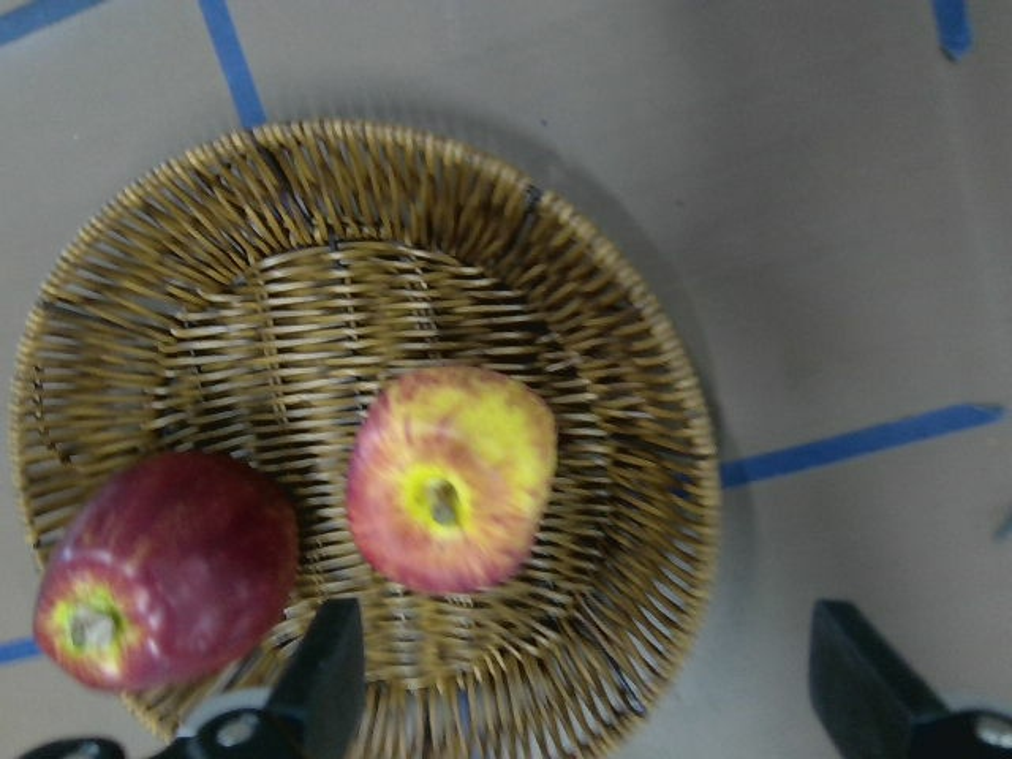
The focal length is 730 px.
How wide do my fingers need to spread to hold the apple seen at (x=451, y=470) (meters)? about 0.060 meters
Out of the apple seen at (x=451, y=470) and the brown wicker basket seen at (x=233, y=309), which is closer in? the apple
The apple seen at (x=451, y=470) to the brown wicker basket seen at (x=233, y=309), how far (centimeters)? about 11.7 centimeters
